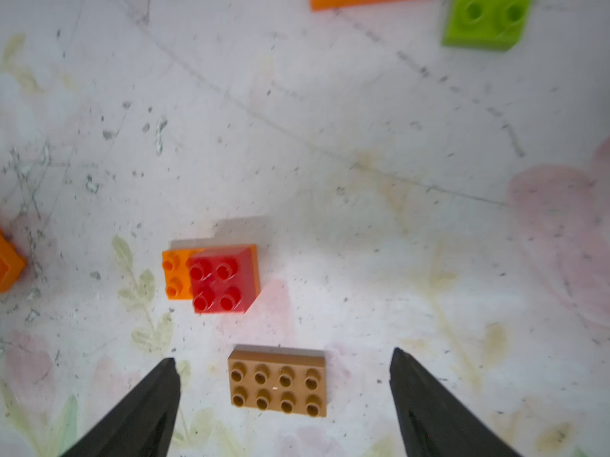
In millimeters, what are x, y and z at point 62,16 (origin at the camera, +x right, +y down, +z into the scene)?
(-169, -138, 161)

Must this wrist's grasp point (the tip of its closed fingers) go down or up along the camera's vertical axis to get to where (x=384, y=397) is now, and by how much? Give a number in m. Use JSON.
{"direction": "down", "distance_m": 0.050}

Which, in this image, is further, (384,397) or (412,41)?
(384,397)

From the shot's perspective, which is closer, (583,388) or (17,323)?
(583,388)

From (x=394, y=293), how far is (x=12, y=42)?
1.036 ft

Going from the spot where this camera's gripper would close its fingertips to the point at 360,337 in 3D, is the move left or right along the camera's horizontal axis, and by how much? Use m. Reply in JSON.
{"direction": "right", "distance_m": 0.041}

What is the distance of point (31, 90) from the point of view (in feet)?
0.56

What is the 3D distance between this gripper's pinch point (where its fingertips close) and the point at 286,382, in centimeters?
8.0

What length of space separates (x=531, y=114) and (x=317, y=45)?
115 mm

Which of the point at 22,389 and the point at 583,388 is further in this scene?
the point at 22,389

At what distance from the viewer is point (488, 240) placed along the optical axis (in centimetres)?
14.7

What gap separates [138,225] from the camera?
17.4 cm

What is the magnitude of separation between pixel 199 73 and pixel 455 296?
0.20 meters

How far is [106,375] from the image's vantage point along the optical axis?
0.641ft

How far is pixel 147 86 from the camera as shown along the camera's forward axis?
16.0cm

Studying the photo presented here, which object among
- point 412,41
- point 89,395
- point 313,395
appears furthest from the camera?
point 89,395

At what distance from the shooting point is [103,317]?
18.9 cm

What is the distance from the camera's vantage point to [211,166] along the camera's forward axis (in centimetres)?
16.2

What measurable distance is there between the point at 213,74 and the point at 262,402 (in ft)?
0.65

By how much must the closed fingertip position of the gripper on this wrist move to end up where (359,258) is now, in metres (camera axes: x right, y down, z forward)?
(0.039, -0.033, 0.061)

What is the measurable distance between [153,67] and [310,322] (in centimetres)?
18.6

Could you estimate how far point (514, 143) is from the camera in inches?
5.49

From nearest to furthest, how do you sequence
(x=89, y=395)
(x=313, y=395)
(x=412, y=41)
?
1. (x=412, y=41)
2. (x=313, y=395)
3. (x=89, y=395)

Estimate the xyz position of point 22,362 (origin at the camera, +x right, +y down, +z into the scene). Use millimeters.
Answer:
(-249, 110, 207)

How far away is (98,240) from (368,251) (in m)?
0.20

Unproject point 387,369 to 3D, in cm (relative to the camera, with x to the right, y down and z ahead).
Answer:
(5.0, 8.1, 16.4)

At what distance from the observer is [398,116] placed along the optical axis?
144 millimetres
